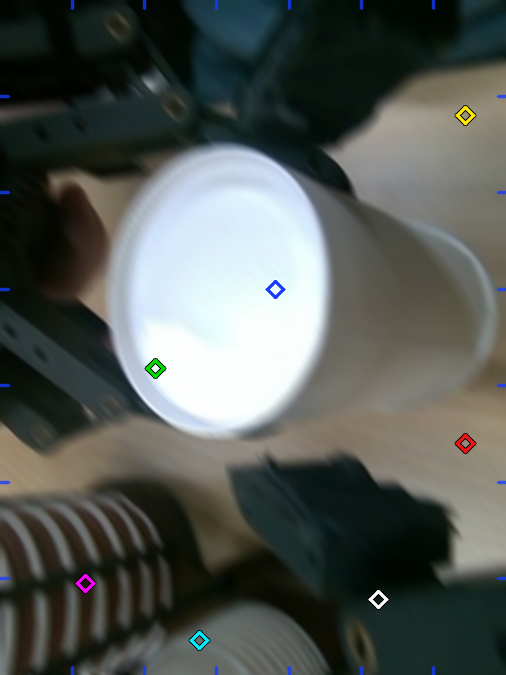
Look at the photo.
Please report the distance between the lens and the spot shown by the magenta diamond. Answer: Maybe 19.0 cm.
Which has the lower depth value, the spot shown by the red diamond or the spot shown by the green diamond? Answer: The spot shown by the green diamond is nearer.
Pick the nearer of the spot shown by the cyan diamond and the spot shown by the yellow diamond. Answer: The spot shown by the cyan diamond, I think.
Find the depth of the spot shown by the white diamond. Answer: 6.1 cm or so.
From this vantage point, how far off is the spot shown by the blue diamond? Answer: 7.6 cm or so.
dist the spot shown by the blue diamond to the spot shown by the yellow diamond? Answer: Around 18.5 cm, point to point.
